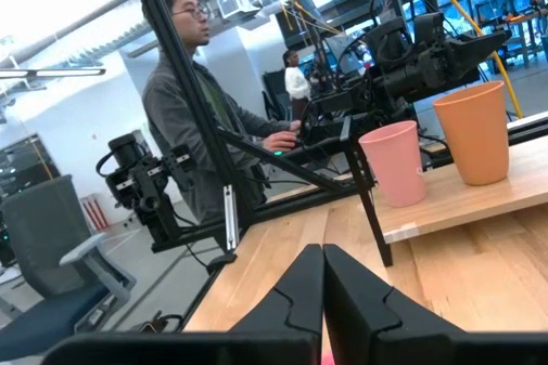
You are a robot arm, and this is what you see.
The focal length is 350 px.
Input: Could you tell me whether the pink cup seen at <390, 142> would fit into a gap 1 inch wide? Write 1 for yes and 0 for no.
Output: 0
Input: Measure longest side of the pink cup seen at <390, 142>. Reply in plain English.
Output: End to end, the pink cup seen at <390, 142> spans about 5 inches.
